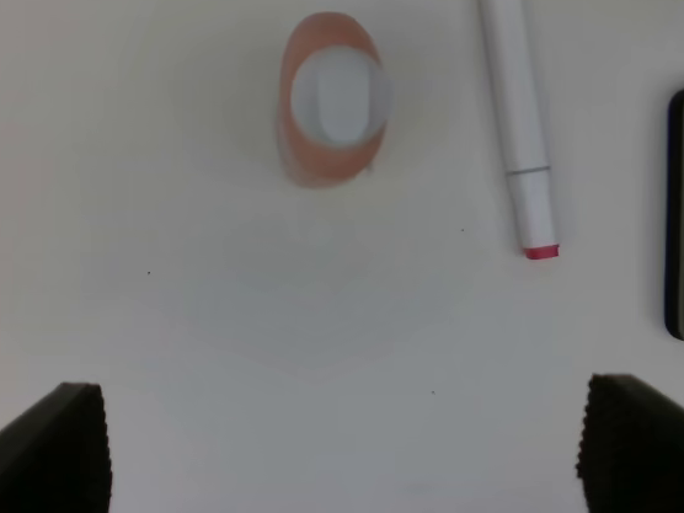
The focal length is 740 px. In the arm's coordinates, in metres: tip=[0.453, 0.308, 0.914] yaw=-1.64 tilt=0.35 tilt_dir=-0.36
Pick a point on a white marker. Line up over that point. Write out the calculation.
White marker: at (528, 167)
Where the gripper would land: (279, 263)
Gap right in the image ~ 0.105 m
Gap up in the image ~ 0.040 m
Image right, in the arm's axes = (cos(yaw), sin(yaw)) = (cos(-1.64), sin(-1.64)) = (-0.069, -0.998)
Image up, in the arm's axes = (-sin(yaw), cos(yaw)) = (0.998, -0.069)
Move = gap right * image right + gap up * image up = 0.105 * (-0.069, -0.998) + 0.040 * (0.998, -0.069) = (0.033, -0.108) m
Goal = tip + move = (0.453, 0.308) + (0.033, -0.108) = (0.486, 0.200) m
Length of the move = sqrt(0.033**2 + (-0.108)**2) = 0.113 m
Lined up to begin with (within 0.02 m)? 0.113 >= 0.02, so no
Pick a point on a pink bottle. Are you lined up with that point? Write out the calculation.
Pink bottle: at (336, 100)
Where the gripper would land: (279, 263)
Gap right in the image ~ 0.011 m
Gap up in the image ~ 0.059 m
Image right, in the arm's axes = (cos(yaw), sin(yaw)) = (cos(-1.64), sin(-1.64)) = (-0.069, -0.998)
Image up, in the arm's axes = (-sin(yaw), cos(yaw)) = (0.998, -0.069)
Move = gap right * image right + gap up * image up = 0.011 * (-0.069, -0.998) + 0.059 * (0.998, -0.069) = (0.058, -0.015) m
Goal = tip + move = (0.453, 0.308) + (0.058, -0.015) = (0.511, 0.293) m
Length of the move = sqrt(0.058**2 + (-0.015)**2) = 0.060 m
Lined up (within 0.02 m)? 0.060 >= 0.02, so no
